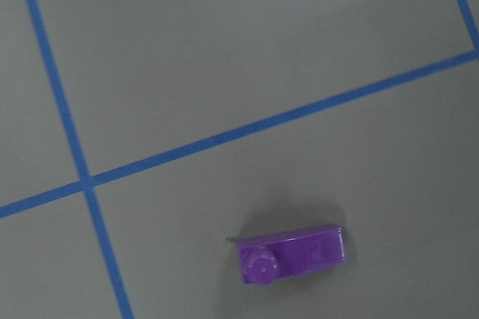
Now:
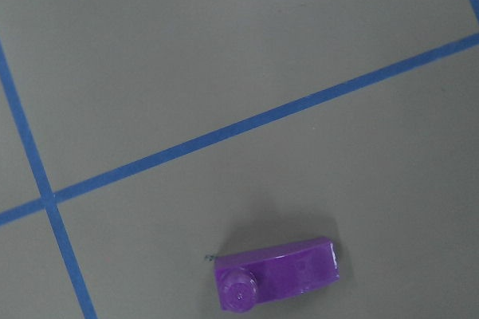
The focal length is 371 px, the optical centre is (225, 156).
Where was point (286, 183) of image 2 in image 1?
[301, 175]
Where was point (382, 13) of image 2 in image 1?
[390, 30]
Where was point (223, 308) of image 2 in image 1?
[246, 281]
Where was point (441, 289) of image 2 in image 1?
[433, 274]
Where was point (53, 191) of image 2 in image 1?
[91, 175]
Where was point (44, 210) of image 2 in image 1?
[82, 192]
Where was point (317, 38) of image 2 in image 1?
[332, 49]
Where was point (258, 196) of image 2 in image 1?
[275, 187]
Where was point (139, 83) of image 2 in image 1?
[173, 81]
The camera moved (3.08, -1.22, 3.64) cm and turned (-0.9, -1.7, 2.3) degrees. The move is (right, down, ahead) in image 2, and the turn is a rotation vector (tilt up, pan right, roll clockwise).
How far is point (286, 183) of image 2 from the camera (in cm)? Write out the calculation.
In image 1: (301, 175)
Lens distortion: small
Without the rotation = (301, 175) rotated by (0.9, 1.7, -2.3) degrees = (313, 166)
Disparity in x = 313 - 286 = 27 px
Pixels from centre = 313 - 225 = 88 px
Depth = (focal length * move right - pixels from centre * move ahead) / disparity = (371 * 3.08 - 88 * 3.64) / 27 = (1142.68 - 320.32) / 27 = 822.36 / 27 = 30.5 cm
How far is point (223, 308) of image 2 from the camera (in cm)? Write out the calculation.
In image 1: (246, 281)
Lens distortion: small
Without the rotation = (246, 281) rotated by (0.9, 1.7, -2.3) degrees = (262, 274)
Disparity in x = 262 - 223 = 39 px
Pixels from centre = 262 - 225 = 37 px
Depth = (focal length * move right - pixels from centre * move ahead) / disparity = (371 * 3.08 - 37 * 3.64) / 39 = (1142.68 - 134.68) / 39 = 1008 / 39 = 25.8 cm
